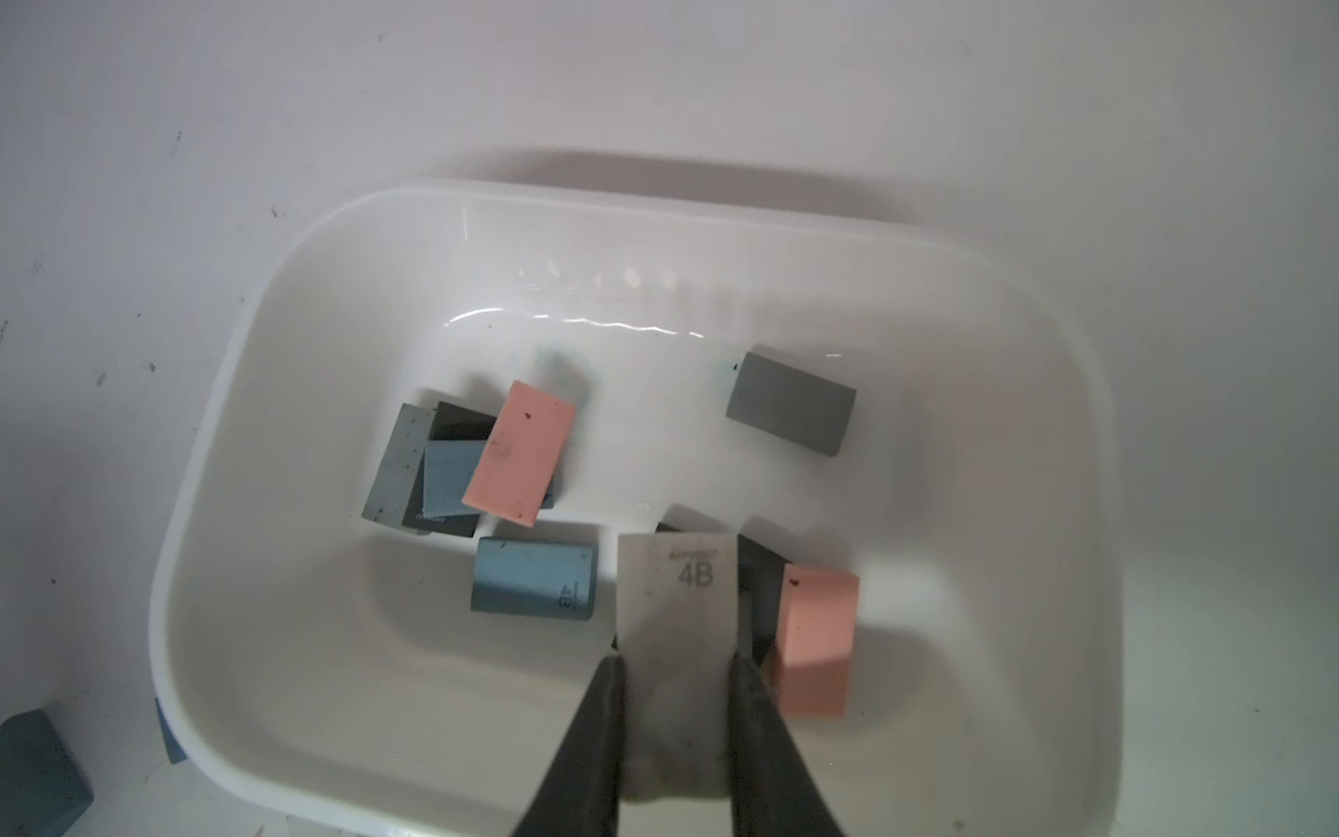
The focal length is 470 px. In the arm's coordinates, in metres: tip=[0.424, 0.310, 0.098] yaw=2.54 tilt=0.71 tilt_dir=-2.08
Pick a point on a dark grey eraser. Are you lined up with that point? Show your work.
Dark grey eraser: pixel (788, 402)
Going straight down, the gripper lands at: (673, 682)
Error right in the picture ≈ 0.038 m
Error up in the picture ≈ 0.075 m
Picture right, in the arm's axes = (cos(yaw), sin(yaw)) = (cos(2.54), sin(2.54)) = (-0.824, 0.566)
Picture up, in the arm's axes = (-sin(yaw), cos(yaw)) = (-0.566, -0.824)
Move = error right × picture right + error up × picture up = 0.038 × (-0.824, 0.566) + 0.075 × (-0.566, -0.824) = (-0.074, -0.040) m
New position = tip + move = (0.424, 0.310) + (-0.074, -0.040) = (0.350, 0.270) m
Length of the move = √((-0.074)² + (-0.040)²) = 0.084 m
Lined up (within 0.02 m)? 0.084 ≥ 0.02, so no
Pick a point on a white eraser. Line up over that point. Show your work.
White eraser: pixel (676, 570)
Going straight down, the gripper lands at: (673, 682)
Error right in the picture ≈ 0.001 m
Error up in the picture ≈ 0.020 m
Picture right, in the arm's axes = (cos(yaw), sin(yaw)) = (cos(2.54), sin(2.54)) = (-0.824, 0.566)
Picture up, in the arm's axes = (-sin(yaw), cos(yaw)) = (-0.566, -0.824)
Move = error right × picture right + error up × picture up = 0.001 × (-0.824, 0.566) + 0.020 × (-0.566, -0.824) = (-0.012, -0.016) m
New position = tip + move = (0.424, 0.310) + (-0.012, -0.016) = (0.412, 0.294) m
Length of the move = √((-0.012)² + (-0.016)²) = 0.02000 m
Lined up already (within 0.02 m)? 0.02000 ≥ 0.02, so no
